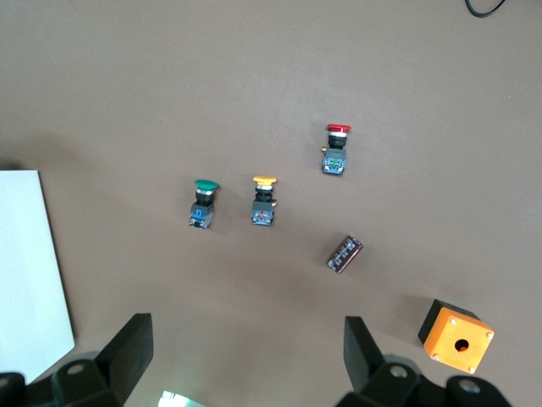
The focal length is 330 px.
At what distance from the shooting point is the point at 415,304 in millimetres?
568

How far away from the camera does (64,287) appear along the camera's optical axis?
0.639 metres

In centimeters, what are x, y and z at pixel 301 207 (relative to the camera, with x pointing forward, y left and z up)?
(56.5, -4.9, -0.4)

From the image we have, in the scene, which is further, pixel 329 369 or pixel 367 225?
pixel 329 369

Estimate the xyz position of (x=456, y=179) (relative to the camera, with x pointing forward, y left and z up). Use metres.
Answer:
(0.530, -0.299, 0.041)

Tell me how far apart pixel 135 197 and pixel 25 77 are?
290 millimetres

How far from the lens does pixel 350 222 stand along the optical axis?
0.560 meters

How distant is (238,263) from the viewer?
0.593 meters

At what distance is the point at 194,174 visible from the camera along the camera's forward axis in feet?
1.895

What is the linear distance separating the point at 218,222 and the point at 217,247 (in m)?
0.045

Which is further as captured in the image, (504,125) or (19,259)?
(19,259)

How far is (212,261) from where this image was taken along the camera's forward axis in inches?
23.54

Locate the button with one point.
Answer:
(204, 203)

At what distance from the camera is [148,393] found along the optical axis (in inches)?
25.71

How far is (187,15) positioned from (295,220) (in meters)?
0.386

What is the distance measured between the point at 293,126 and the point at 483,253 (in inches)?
15.06

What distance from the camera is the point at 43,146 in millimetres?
601
